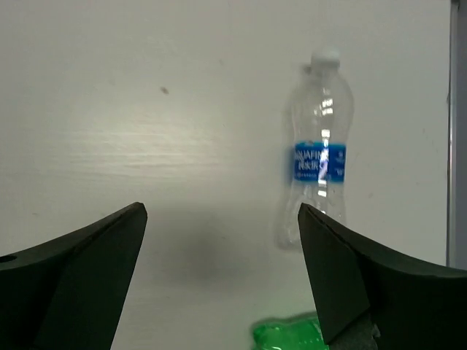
Where is the green bottle located at (299, 333) left-right relative to the gripper fingers, and how far, in centimetres?
7.8 cm to the right

how far in front of the tool tip is the blue-labelled bottle located at (319, 113), along the approach
Report lengths in centimetres.
19.9 cm

State whether the blue-labelled bottle located at (319, 113) appears left or right of the gripper.
right

